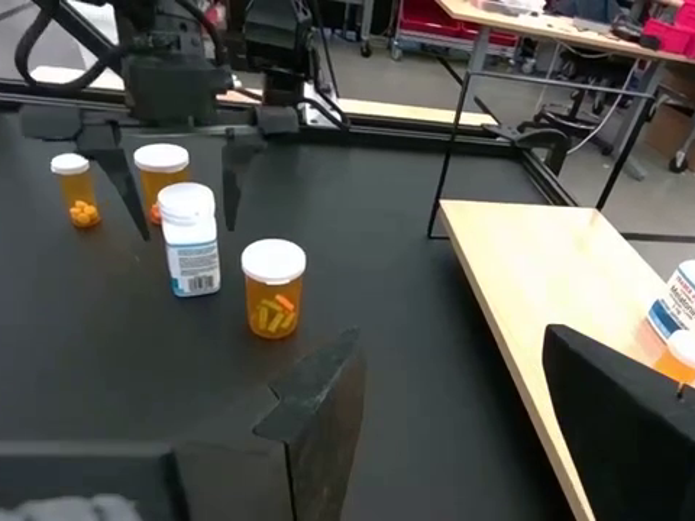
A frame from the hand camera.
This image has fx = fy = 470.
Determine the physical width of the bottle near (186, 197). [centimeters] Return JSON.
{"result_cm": 3.7}

